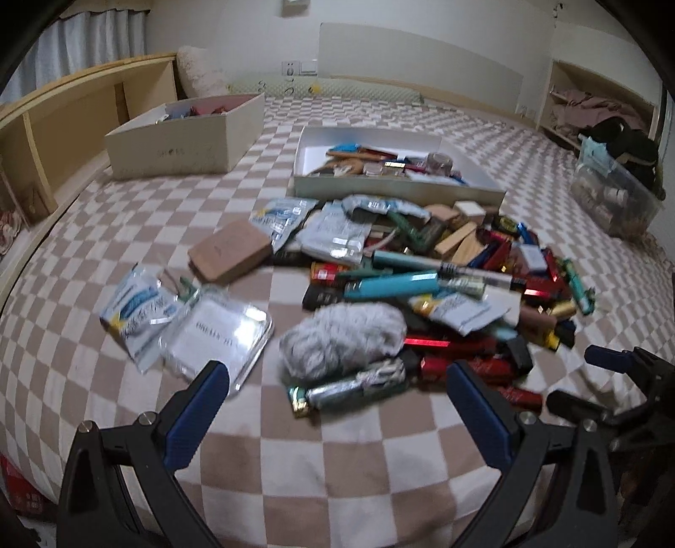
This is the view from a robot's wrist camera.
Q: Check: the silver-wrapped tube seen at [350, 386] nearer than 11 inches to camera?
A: yep
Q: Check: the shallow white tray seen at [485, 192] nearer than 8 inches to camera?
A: nope
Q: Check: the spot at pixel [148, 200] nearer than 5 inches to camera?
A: nope
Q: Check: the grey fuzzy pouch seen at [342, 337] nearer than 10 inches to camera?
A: yep
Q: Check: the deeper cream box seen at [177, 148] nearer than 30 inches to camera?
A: yep
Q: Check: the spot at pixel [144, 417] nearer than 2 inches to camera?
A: nope
